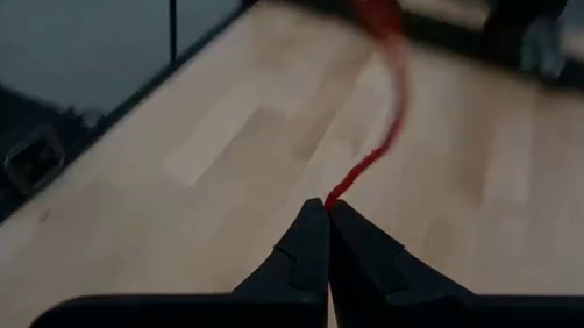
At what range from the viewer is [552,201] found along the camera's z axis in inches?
14.83

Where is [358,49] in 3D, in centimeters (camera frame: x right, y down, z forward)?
(9.4, -16.1, 52.7)

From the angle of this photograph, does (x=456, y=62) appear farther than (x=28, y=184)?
Yes

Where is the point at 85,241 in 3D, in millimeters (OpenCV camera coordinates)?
(-174, 65, 319)

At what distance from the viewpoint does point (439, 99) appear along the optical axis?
468 mm

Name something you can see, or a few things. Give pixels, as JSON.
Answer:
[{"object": "strand", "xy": [387, 21]}, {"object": "red cord", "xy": [340, 187]}]

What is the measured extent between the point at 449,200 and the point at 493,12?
0.293 meters

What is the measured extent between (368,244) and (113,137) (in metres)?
0.380

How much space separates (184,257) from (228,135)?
14.3 cm

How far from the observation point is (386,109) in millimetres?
449

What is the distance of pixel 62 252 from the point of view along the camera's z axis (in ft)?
1.019

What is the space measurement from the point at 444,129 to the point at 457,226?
0.129 metres

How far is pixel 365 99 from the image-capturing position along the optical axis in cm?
45.9

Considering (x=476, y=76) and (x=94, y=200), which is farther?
(x=476, y=76)

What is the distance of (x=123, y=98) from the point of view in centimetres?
43.4

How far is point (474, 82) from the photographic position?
49.6cm

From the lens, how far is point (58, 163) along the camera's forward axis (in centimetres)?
35.1

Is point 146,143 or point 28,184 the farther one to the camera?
point 146,143
